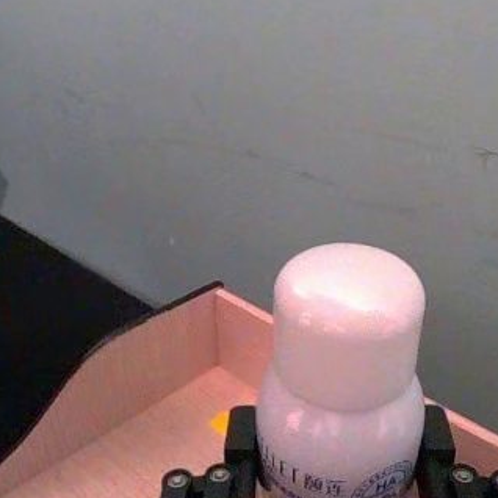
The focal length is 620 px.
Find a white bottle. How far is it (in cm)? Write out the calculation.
Pixel: (340, 395)
Endpoints: (259, 403), (423, 403)
Span in the image = 423 - 259 = 164 px
Actual span ~ 3.8 cm
Distance = focal length * actual span / span in the image = 620 * 3.8 / 164 = 14.4 cm
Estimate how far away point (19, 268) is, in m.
0.643
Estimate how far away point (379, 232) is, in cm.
38.1
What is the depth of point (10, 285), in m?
0.614
